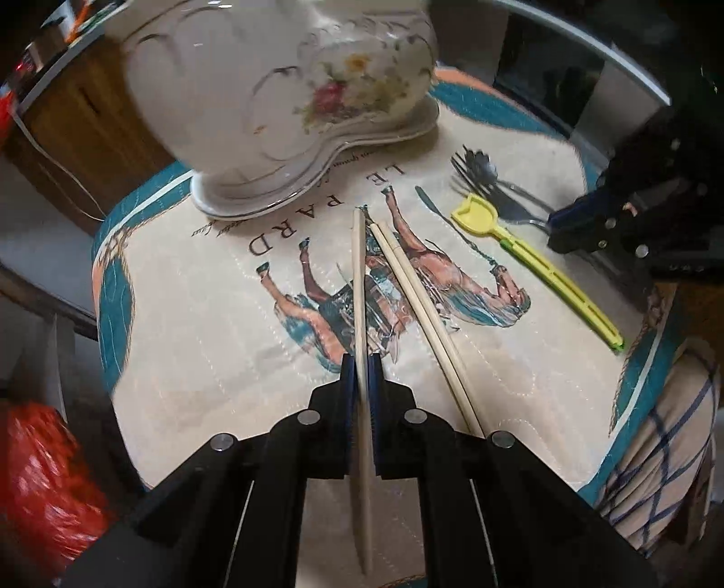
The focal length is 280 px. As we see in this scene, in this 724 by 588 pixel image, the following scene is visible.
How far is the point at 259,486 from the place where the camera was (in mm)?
50

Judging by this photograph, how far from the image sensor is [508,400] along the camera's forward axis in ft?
0.362

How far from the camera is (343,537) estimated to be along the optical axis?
9.3cm

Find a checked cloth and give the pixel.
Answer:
(655, 461)

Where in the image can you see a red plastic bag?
(40,474)

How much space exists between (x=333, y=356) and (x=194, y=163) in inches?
4.69

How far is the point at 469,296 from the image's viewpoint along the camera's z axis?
0.132 metres

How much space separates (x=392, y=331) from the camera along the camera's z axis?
0.129 meters

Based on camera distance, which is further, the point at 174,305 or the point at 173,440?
the point at 174,305

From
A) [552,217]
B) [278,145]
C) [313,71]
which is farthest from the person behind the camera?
[552,217]

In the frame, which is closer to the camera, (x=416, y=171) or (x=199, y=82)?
(x=199, y=82)

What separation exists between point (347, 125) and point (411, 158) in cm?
5.2

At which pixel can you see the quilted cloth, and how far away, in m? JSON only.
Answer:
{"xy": [217, 308], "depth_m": 0.139}

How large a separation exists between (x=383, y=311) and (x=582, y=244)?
0.123 metres

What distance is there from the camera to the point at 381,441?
7.2 cm

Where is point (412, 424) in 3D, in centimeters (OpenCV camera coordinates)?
(1.6, 3.7, 7.5)

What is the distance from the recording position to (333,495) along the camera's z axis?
0.334 feet

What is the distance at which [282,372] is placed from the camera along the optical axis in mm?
125

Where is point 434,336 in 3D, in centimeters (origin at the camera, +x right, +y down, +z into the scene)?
(3.5, 1.8, 12.3)

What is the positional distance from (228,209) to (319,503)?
15.8cm

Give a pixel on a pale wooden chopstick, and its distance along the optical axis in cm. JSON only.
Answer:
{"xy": [359, 281], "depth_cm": 13.9}
